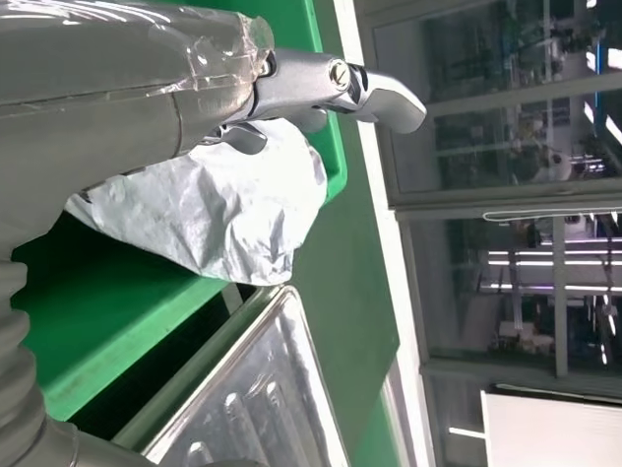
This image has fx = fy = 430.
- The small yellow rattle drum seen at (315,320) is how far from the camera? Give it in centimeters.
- Can't see any small yellow rattle drum
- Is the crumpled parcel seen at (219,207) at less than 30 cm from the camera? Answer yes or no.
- Yes
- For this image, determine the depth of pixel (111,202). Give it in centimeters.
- ~20.2 cm
